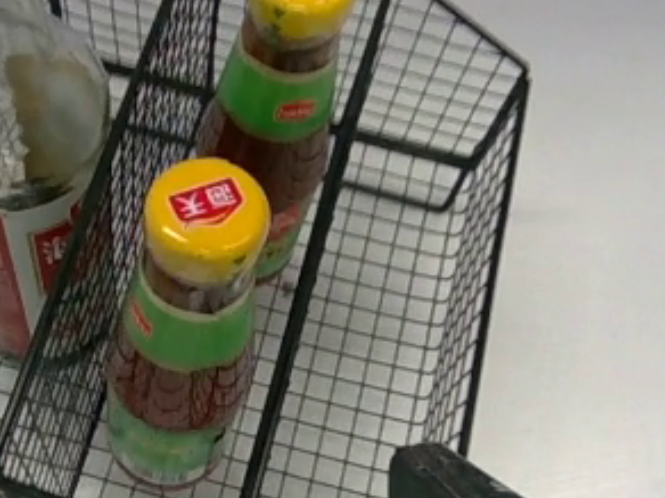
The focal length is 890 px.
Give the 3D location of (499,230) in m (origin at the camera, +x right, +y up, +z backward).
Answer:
(0.069, 0.007, -0.390)

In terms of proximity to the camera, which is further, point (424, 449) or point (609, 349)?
point (609, 349)

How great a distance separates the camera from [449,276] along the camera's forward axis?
1.619 ft

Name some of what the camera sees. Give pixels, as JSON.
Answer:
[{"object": "black wire basket", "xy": [493, 219]}]

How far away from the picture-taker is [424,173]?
52.1 cm

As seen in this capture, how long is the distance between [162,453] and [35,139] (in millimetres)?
132

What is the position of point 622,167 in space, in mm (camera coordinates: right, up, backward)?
(166, 46, -550)

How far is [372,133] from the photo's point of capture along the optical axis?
48.1cm

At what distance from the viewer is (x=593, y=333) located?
19.45 inches

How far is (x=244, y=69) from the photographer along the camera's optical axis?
0.304 metres

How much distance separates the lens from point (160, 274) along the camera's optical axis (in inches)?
9.39

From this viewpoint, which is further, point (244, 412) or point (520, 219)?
point (520, 219)

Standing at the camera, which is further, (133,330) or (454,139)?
(454,139)

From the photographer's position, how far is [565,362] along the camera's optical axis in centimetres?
48.3

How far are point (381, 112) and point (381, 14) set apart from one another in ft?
0.537

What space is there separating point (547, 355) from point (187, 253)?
302mm

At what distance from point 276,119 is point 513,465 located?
0.231m

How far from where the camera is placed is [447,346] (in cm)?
46.9
